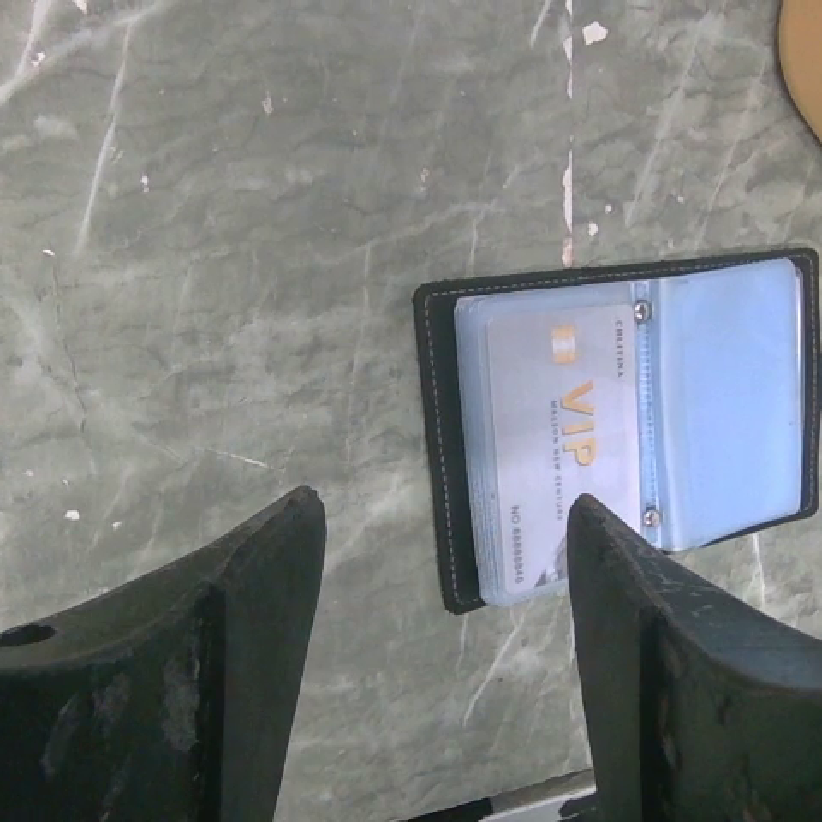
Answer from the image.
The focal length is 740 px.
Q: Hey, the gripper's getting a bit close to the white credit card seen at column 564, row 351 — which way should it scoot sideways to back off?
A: left
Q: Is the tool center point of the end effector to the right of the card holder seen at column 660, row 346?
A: No
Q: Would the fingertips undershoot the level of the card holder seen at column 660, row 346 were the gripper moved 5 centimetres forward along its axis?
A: Yes
